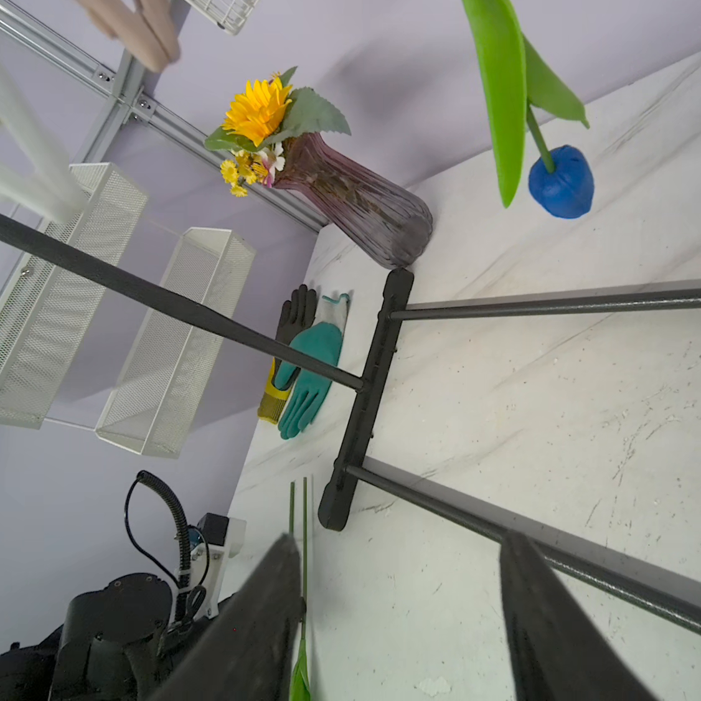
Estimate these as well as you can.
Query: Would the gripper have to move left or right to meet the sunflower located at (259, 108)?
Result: Relative to my fingers, the sunflower located at (259, 108) is on my left.
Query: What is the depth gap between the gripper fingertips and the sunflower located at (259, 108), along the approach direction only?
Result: The approach-axis offset between the TCP and the sunflower located at (259, 108) is 40.3 cm.
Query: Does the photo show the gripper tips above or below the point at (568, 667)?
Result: In the photo, the gripper tips are above the point at (568, 667).
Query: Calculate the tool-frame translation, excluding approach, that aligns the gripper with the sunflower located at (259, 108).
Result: To line the gripper up with the sunflower located at (259, 108) in its own frame, it should move 14.1 cm to the left and 7.6 cm up.
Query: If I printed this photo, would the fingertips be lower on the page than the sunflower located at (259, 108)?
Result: Yes.
